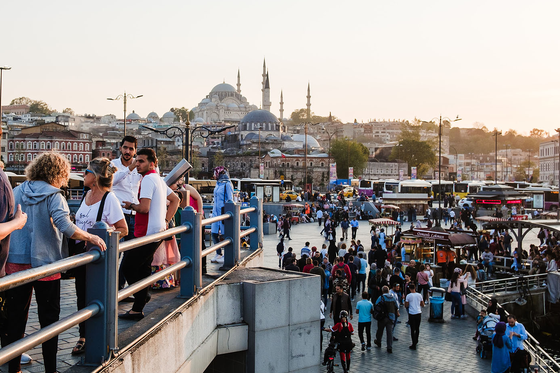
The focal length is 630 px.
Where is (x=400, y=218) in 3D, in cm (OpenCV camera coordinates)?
(833, 220, 4469)

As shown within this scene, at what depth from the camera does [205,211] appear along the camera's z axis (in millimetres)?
28112

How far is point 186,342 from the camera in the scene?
4774 mm

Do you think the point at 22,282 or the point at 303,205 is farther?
the point at 303,205

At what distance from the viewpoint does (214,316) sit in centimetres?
565

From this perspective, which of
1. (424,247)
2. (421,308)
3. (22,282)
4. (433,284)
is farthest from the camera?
(424,247)

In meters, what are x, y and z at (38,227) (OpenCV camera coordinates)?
(-1.54, 0.26, 3.96)

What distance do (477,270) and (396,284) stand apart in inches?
323

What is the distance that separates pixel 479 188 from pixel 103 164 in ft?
205

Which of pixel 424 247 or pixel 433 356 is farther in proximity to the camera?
pixel 424 247

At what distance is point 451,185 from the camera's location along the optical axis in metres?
65.8

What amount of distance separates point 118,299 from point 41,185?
1.10 metres

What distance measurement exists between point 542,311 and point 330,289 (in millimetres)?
8576

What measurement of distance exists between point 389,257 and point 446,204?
34.3 meters

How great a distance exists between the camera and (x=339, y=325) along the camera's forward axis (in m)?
11.8

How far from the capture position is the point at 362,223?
44.5m

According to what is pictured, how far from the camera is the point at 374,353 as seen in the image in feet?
44.5

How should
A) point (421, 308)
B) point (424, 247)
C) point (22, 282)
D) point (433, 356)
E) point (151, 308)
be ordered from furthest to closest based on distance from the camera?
1. point (424, 247)
2. point (421, 308)
3. point (433, 356)
4. point (151, 308)
5. point (22, 282)

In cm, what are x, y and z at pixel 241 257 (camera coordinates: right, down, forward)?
(-46, 83, 748)

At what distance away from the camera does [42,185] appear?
13.2 ft

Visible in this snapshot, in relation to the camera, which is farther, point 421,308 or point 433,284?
point 433,284

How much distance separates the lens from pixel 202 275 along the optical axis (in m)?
6.13

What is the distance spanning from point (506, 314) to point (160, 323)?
10.0 metres
